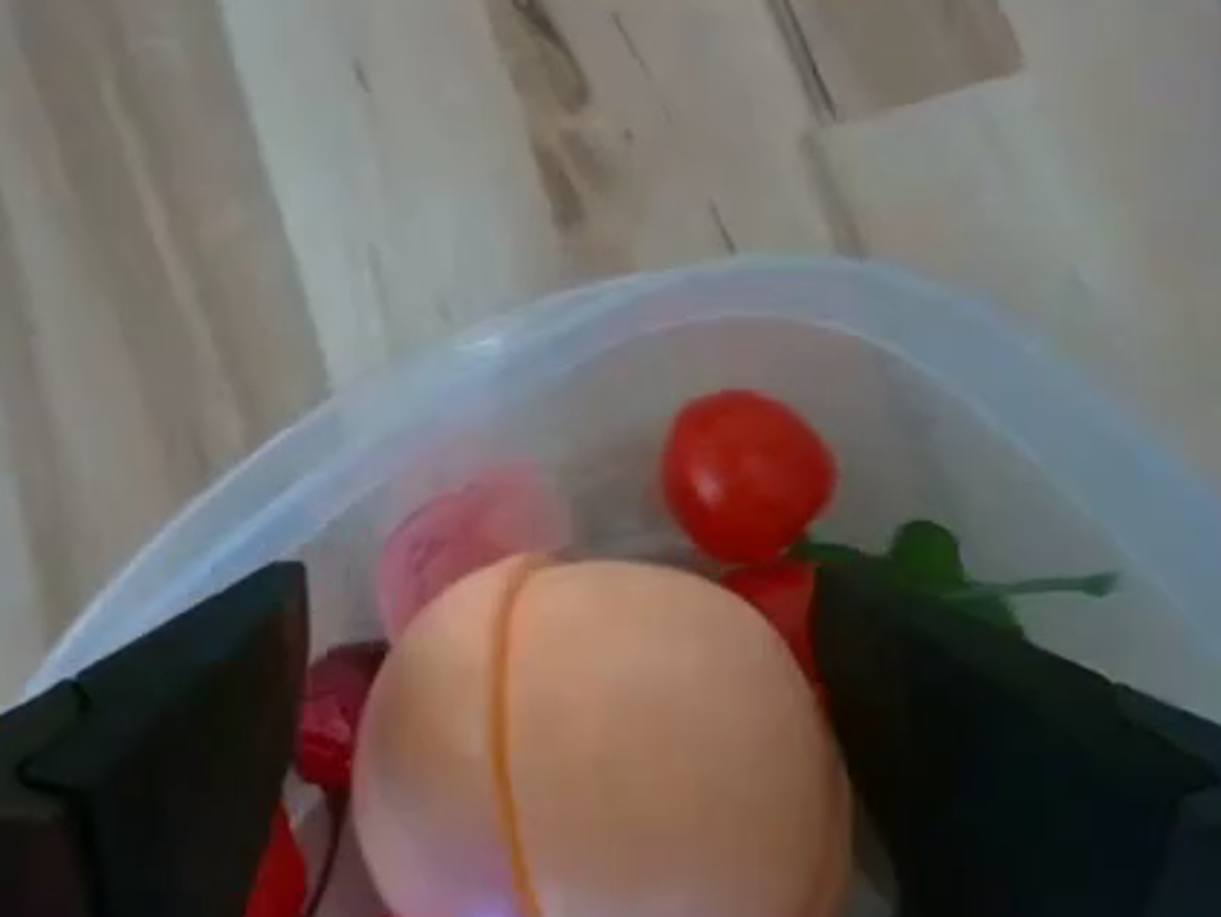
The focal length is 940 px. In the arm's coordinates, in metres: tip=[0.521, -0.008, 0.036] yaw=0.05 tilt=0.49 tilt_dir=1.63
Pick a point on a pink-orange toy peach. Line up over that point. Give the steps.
Pink-orange toy peach: at (600, 785)
Spot straight below the gripper: (583, 615)
Gap right in the image ≈ -0.001 m
Gap up in the image ≈ -0.015 m
Image right, in the arm's axes = (cos(yaw), sin(yaw)) = (cos(0.05), sin(0.05)) = (0.999, 0.050)
Image up, in the arm's axes = (-sin(yaw), cos(yaw)) = (-0.050, 0.999)
Move = gap right * image right + gap up * image up = -0.001 * (0.999, 0.050) + (-0.015) * (-0.050, 0.999) = (0.000, -0.015) m
Goal = tip + move = (0.521, -0.008) + (0.000, -0.015) = (0.521, -0.023) m
Length of the move = sqrt(0.000^2 + (-0.015)^2) = 0.015 m
Already lined up (within 0.02 m)? 0.015 < 0.02, so yes
